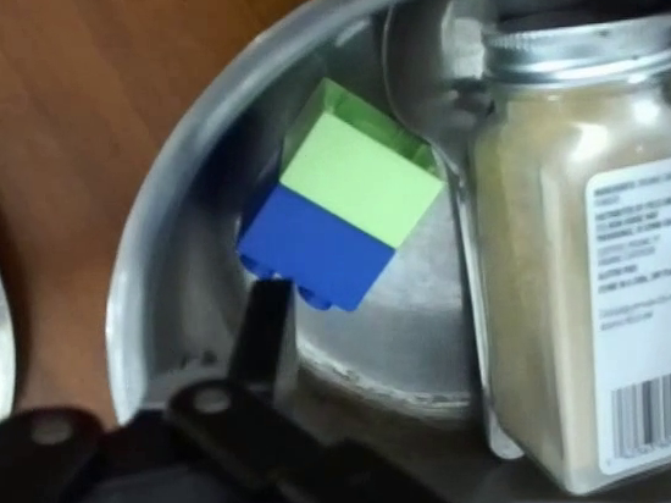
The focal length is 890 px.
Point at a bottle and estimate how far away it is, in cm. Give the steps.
Position in the image: (593, 187)
Edge pixels: (588, 15), (599, 488)
Size in the image = sqrt((599 - 588)^2 + (488 - 15)^2) = 473 px
Physical size ≈ 10.3 cm
Distance = focal length * physical size / size in the image = 890 * 10.3 / 473 = 19.4 cm
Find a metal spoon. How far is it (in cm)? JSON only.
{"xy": [431, 53], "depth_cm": 19.9}
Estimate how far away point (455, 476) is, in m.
0.23
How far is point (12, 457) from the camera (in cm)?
10.2
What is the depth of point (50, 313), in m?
0.25
